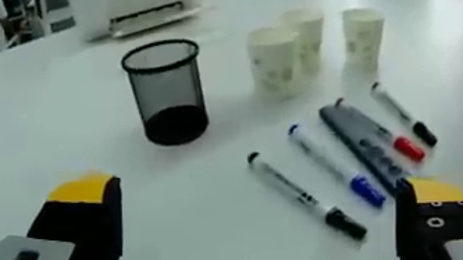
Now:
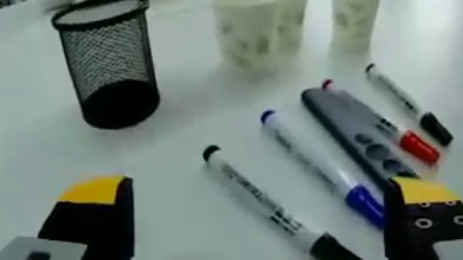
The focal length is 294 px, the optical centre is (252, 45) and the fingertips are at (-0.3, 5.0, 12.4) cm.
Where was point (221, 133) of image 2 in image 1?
[259, 143]
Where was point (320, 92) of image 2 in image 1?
[334, 108]
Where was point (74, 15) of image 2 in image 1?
[137, 59]
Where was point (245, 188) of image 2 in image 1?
[280, 180]
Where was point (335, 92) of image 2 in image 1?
[346, 108]
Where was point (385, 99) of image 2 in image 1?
[386, 111]
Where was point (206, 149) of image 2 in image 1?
[250, 155]
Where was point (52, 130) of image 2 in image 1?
[116, 148]
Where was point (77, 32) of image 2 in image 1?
[144, 75]
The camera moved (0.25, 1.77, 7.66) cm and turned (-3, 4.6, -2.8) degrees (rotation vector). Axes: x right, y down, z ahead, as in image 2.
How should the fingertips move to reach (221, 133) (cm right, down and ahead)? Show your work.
In image 1: (259, 143)
Lens distortion: small
With the camera's turn undone = (259, 143) rotated by (3, -4.6, 2.8) degrees = (231, 126)
Parallax in x = 231 - 221 = 10 px
Pixels from centre = 231 - 252 = -21 px
Depth = (focal length * move right - pixels from centre * move ahead) / parallax = (294 * 0.25 - (-21) * 7.66) / 10 = (73.5 - (-160.86)) / 10 = 234.36 / 10 = 23.4 cm
Right of the camera ≈ -2.5 cm
Down from the camera ≈ 7.2 cm
Offset = (right, down, depth) - fingertips = (-2.5, 7.2, 23.4) - (-0.3, 5.0, 12.4) = (-2.2, 2.2, 11.0) cm
Would closing now pinch that exact spot? no
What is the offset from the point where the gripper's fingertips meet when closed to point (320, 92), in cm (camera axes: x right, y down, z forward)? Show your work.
In image 1: (334, 108)
Lens distortion: too large to triangulate
Depth by eye ≈ 26.1 cm
Right of the camera ≈ 6.2 cm
Down from the camera ≈ 4.3 cm
Offset = (right, down, depth) - fingertips = (6.2, 4.3, 26.1) - (-0.3, 5.0, 12.4) = (6.5, -0.7, 13.7) cm
Would closing now pinch that exact spot? no
